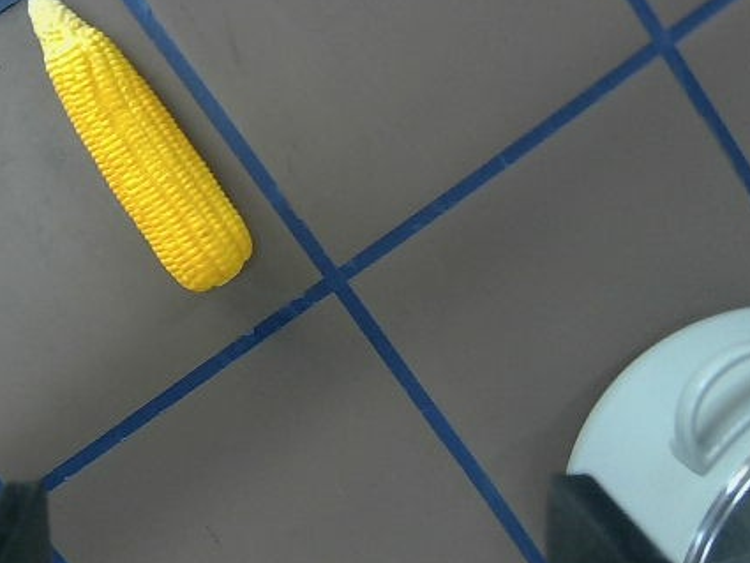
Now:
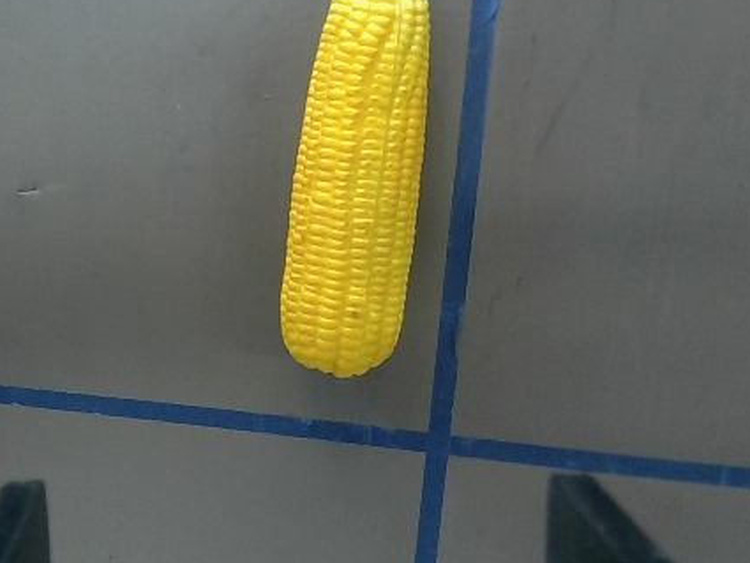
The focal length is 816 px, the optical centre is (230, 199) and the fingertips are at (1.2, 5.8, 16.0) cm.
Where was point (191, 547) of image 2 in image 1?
[251, 477]
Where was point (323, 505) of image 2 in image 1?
[305, 376]
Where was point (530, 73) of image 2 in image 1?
[196, 26]
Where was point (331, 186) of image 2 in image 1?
[130, 172]
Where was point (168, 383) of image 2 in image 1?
[150, 381]
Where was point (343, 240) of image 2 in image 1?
[162, 197]
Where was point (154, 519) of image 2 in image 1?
[214, 479]
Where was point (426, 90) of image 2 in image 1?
[141, 80]
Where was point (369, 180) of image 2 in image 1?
[148, 152]
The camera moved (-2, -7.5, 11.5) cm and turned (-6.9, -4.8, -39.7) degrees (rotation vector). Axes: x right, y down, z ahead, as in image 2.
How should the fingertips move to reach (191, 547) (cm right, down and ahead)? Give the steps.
In image 1: (251, 477)
Lens distortion: small
With the camera's turn undone = (251, 477) rotated by (6.9, 4.8, 39.7) degrees = (168, 352)
Parallax in y = 352 - 547 = -195 px
Pixels from centre = 352 - 199 = 153 px
Depth = (focal length × move down - pixels from centre × move ahead) / parallax = (816 × (-7.5) - 153 × 11.5) / (-195) = (-6120 - 1759.5) / (-195) = -7879.5 / (-195) = 40.4 cm
Right of the camera = (x - centre x) × depth / focal length = (191 - 230) × 40.4 / 816 = -1.9 cm
Down from the camera = (y - centre y) × depth / focal length = (547 - 199) × 40.4 / 816 = 17.2 cm
Offset = (right, down, depth) - fingertips = (-1.9, 17.2, 40.4) - (1.2, 5.8, 16.0) = (-3.1, 11.4, 24.4) cm
Would closing now pinch that exact spot? no
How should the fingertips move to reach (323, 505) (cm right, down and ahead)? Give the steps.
In image 1: (305, 376)
Lens distortion: small
With the camera's turn undone = (305, 376) rotated by (6.9, 4.8, 39.7) degrees = (270, 313)
Parallax in y = 313 - 505 = -192 px
Pixels from centre = 313 - 199 = 114 px
Depth = (focal length × move down - pixels from centre × move ahead) / parallax = (816 × (-7.5) - 114 × 11.5) / (-192) = (-6120 - 1311) / (-192) = -7431 / (-192) = 38.7 cm
Right of the camera = (x - centre x) × depth / focal length = (323 - 230) × 38.7 / 816 = 4.4 cm
Down from the camera = (y - centre y) × depth / focal length = (505 - 199) × 38.7 / 816 = 14.5 cm
Offset = (right, down, depth) - fingertips = (4.4, 14.5, 38.7) - (1.2, 5.8, 16.0) = (3.2, 8.7, 22.7) cm
Would closing now pinch that exact spot? no
